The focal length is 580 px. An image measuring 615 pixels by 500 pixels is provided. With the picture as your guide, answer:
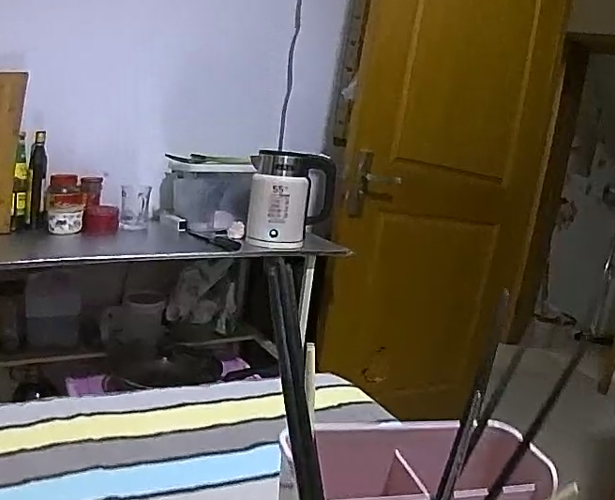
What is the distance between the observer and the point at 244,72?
1.748m

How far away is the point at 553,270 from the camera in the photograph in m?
3.523

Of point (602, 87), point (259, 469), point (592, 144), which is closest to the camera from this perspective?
point (259, 469)

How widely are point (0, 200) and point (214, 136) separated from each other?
2.166 ft

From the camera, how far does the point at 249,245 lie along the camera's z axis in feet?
4.623

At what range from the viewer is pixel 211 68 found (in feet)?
5.551

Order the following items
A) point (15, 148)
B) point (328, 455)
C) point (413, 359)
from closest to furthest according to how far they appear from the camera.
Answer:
point (328, 455)
point (15, 148)
point (413, 359)

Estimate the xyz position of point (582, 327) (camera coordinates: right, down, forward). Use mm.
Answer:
(1779, 431, 3432)

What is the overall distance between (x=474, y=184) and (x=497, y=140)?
180 millimetres

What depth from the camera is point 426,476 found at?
0.322 metres

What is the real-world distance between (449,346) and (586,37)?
7.247ft

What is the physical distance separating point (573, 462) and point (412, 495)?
2.061 metres

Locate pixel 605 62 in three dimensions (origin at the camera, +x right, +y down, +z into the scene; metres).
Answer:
(1.721, -1.263, 3.073)

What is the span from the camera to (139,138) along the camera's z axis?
1.631m

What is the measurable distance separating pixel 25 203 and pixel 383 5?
1087 millimetres

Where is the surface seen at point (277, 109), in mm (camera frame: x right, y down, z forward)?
(-98, -461, 1836)

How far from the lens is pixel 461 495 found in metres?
0.279

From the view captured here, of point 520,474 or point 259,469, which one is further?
point 259,469

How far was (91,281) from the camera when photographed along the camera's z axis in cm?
155.1

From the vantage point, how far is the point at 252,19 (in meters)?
1.714

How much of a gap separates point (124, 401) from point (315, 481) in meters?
0.409

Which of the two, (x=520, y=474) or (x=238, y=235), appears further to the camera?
(x=238, y=235)

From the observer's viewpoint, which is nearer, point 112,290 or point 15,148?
point 15,148
